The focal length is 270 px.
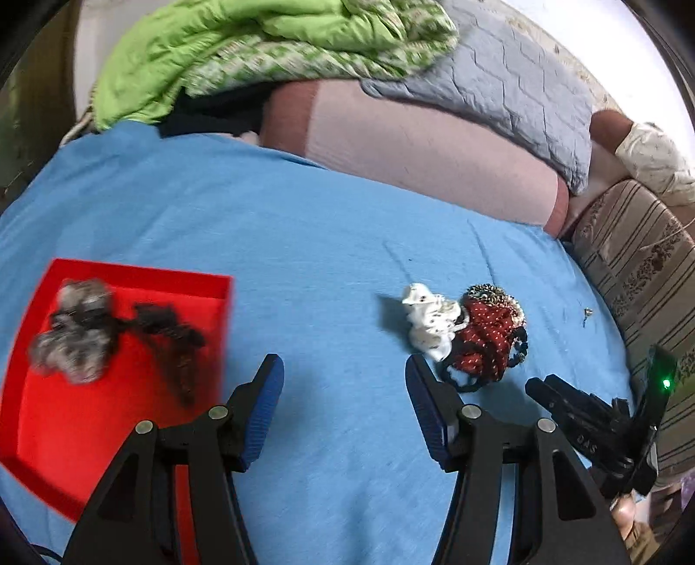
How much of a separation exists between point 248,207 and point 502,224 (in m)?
0.524

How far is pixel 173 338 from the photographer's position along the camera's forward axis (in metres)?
0.168

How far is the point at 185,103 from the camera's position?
0.387m

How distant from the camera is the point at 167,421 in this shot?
15.5 centimetres

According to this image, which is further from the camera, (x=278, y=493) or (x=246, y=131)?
(x=246, y=131)

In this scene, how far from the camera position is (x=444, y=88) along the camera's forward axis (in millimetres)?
371

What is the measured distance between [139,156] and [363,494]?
581mm

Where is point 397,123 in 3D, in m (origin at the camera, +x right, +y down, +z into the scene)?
(0.097, -0.317, 0.429)

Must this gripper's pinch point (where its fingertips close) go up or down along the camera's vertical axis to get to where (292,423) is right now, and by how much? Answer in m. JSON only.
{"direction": "down", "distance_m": 0.071}

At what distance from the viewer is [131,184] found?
0.293 m

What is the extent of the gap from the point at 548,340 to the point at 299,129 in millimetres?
566

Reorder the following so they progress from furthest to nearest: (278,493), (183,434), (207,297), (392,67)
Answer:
(392,67), (207,297), (278,493), (183,434)

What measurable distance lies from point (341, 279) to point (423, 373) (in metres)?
0.207

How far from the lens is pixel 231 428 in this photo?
7.1 cm

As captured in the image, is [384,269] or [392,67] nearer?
[384,269]

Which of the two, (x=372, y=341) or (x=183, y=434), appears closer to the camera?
(x=183, y=434)

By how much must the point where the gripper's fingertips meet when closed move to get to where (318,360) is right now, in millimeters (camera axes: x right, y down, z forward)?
(-24, 28, 100)

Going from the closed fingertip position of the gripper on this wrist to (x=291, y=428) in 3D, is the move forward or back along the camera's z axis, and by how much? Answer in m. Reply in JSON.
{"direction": "forward", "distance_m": 0.056}

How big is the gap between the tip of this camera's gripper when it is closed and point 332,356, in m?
0.110

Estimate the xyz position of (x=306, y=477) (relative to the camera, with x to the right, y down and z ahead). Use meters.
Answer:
(-0.030, 0.141, 0.164)

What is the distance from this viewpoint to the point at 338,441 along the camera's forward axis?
0.620 feet

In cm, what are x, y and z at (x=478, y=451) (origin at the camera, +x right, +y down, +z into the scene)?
(3.6, 4.3, 5.6)

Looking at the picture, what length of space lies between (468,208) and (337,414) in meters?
0.526

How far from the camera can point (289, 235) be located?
0.320 metres

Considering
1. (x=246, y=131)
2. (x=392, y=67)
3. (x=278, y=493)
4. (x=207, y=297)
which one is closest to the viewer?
(x=278, y=493)

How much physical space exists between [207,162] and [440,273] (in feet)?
1.357

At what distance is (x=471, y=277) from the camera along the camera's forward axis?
36.3 centimetres
